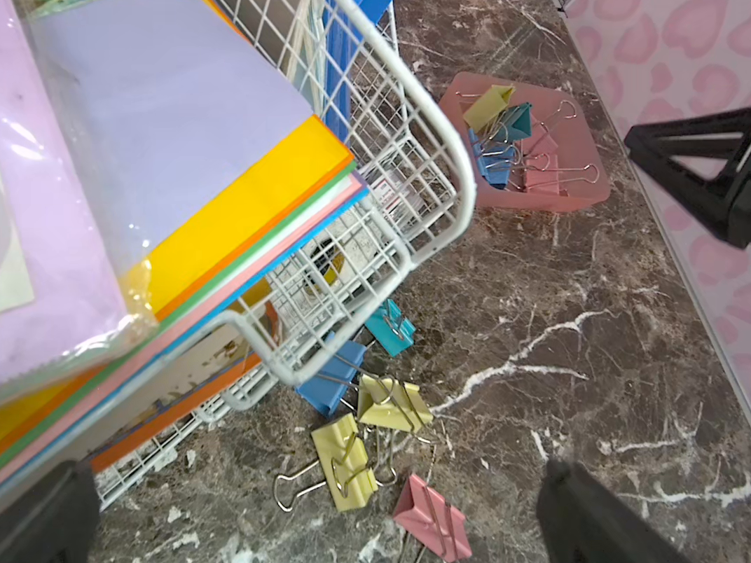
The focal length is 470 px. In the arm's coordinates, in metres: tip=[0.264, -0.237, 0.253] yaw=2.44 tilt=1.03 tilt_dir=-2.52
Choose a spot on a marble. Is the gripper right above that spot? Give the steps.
Marble: at (564, 358)
Where the gripper would land: (172, 495)
Gap right in the picture ≈ 0.343 m
Gap up in the picture ≈ 0.105 m
Picture right, in the arm's axes = (cos(yaw), sin(yaw)) = (cos(2.44), sin(2.44)) = (-0.764, 0.645)
Picture up, in the arm's axes = (-sin(yaw), cos(yaw)) = (-0.645, -0.764)
Move = gap right × picture right + gap up × picture up = 0.343 × (-0.764, 0.645) + 0.105 × (-0.645, -0.764) = (-0.330, 0.141) m
Goal = tip + move = (0.264, -0.237) + (-0.330, 0.141) = (-0.066, -0.096) m
Distance to move = √((-0.330)² + 0.141²) = 0.359 m
Lined up (within 0.02 m)? 0.359 ≥ 0.02, so no
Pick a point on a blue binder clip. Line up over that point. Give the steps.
Blue binder clip: at (326, 388)
Where the gripper would land: (172, 495)
Gap right in the picture ≈ 0.094 m
Gap up in the picture ≈ 0.062 m
Picture right, in the arm's axes = (cos(yaw), sin(yaw)) = (cos(2.44), sin(2.44)) = (-0.764, 0.645)
Picture up, in the arm's axes = (-sin(yaw), cos(yaw)) = (-0.645, -0.764)
Move = gap right × picture right + gap up × picture up = 0.094 × (-0.764, 0.645) + 0.062 × (-0.645, -0.764) = (-0.112, 0.013) m
Goal = tip + move = (0.264, -0.237) + (-0.112, 0.013) = (0.152, -0.224) m
Distance to move = √((-0.112)² + 0.013²) = 0.113 m
Lined up before the move (within 0.02 m)? 0.113 ≥ 0.02, so no
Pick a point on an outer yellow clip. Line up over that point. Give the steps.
Outer yellow clip: at (344, 458)
Where the gripper would land: (172, 495)
Gap right in the picture ≈ 0.100 m
Gap up in the picture ≈ 0.019 m
Picture right, in the arm's axes = (cos(yaw), sin(yaw)) = (cos(2.44), sin(2.44)) = (-0.764, 0.645)
Picture up, in the arm's axes = (-sin(yaw), cos(yaw)) = (-0.645, -0.764)
Move = gap right × picture right + gap up × picture up = 0.100 × (-0.764, 0.645) + 0.019 × (-0.645, -0.764) = (-0.089, 0.050) m
Goal = tip + move = (0.264, -0.237) + (-0.089, 0.050) = (0.175, -0.187) m
Distance to move = √((-0.089)² + 0.050²) = 0.102 m
Lined up before the move (within 0.02 m)? 0.102 ≥ 0.02, so no
